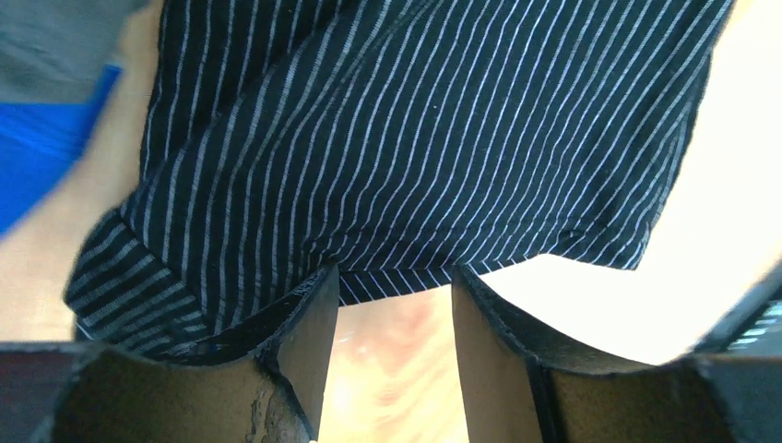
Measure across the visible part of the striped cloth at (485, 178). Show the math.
Physical size ≈ 19.4 cm
Endpoints: (142, 178), (675, 178)
Size in the image = 675 - 142 = 533 px
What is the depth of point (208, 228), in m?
0.130
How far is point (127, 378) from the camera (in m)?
0.037
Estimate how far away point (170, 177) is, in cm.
11.9
